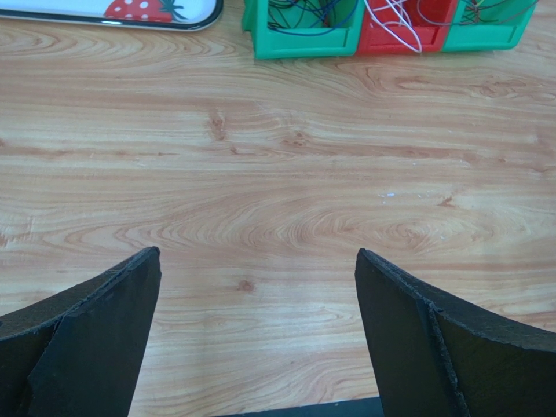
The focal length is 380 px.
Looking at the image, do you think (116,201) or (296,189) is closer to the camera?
(116,201)

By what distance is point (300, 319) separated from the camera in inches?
14.83

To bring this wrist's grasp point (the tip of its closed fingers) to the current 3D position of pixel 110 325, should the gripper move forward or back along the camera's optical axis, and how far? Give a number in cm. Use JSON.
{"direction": "back", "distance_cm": 5.2}

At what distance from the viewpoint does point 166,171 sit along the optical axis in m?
0.374

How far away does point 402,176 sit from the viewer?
1.475 ft

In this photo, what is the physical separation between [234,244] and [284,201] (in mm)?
71

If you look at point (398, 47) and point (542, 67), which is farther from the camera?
point (542, 67)

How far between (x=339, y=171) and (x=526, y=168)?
26.8 centimetres

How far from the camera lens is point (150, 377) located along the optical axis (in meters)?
0.327

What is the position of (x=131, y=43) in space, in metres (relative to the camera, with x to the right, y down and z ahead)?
(-0.158, -0.178, 0.397)

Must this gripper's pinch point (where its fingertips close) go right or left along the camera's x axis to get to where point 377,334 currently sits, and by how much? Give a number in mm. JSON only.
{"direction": "right", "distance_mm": 40}

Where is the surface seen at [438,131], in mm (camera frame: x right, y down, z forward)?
(201, -96, 481)

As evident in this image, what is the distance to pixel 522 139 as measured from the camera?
516 mm

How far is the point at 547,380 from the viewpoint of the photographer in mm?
52

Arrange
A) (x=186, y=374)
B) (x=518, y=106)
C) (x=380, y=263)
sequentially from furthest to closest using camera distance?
1. (x=518, y=106)
2. (x=186, y=374)
3. (x=380, y=263)

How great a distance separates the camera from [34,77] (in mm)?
360

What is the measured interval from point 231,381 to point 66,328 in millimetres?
303

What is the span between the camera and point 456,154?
47.9 cm

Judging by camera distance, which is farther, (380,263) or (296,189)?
(296,189)

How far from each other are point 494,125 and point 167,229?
0.440 meters

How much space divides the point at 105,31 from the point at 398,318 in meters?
0.422

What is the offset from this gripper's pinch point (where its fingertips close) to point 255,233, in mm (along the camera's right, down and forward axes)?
(-15, 5, 236)

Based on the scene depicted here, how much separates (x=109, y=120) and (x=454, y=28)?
414 mm

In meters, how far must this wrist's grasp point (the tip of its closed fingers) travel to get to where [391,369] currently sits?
0.063

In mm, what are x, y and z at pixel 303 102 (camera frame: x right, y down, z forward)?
(28, -122, 437)

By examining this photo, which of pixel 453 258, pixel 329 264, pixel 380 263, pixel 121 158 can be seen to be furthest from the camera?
pixel 453 258

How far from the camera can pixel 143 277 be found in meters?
0.125
